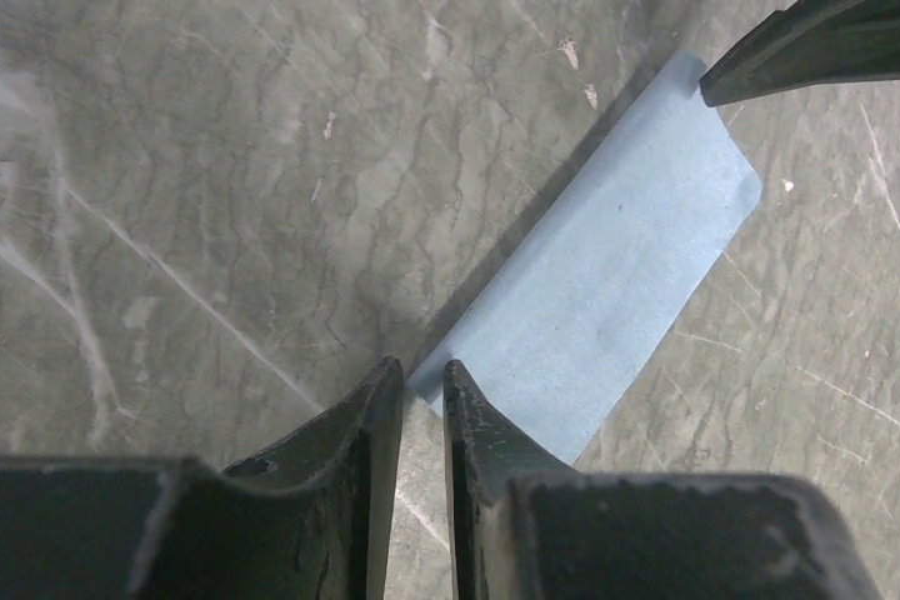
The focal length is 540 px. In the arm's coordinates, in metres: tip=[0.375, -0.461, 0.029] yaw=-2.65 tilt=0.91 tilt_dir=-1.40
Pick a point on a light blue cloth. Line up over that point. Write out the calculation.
Light blue cloth: pixel (556, 334)
Going straight down, the gripper lands at: (412, 362)
Error right in the image ≈ 0.047 m
Error up in the image ≈ 0.007 m
Image right, in the arm's axes = (cos(yaw), sin(yaw)) = (cos(-2.65), sin(-2.65)) = (-0.882, -0.472)
Image up, in the arm's axes = (-sin(yaw), cos(yaw)) = (0.472, -0.882)
Move = error right × image right + error up × image up = 0.047 × (-0.882, -0.472) + 0.007 × (0.472, -0.882) = (-0.038, -0.028) m
Target = tip + move = (0.375, -0.461) + (-0.038, -0.028) = (0.337, -0.489) m
Distance to move = √((-0.038)² + (-0.028)²) = 0.047 m
Lined up to begin with (within 0.02 m)? 0.047 ≥ 0.02, so no
